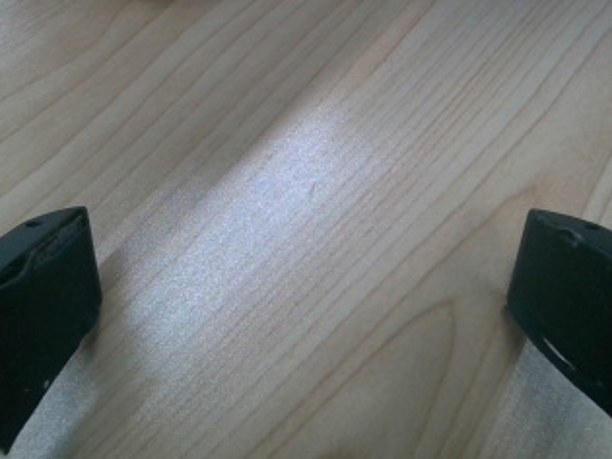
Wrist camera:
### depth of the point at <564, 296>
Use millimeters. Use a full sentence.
In camera coordinates, the point at <564, 296> has a depth of 77 mm.

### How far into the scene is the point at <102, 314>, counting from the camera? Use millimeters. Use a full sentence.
The z-distance from the camera to the point at <102, 314> is 93 mm.

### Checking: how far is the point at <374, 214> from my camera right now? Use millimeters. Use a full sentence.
The point at <374, 214> appears at a camera distance of 109 mm.

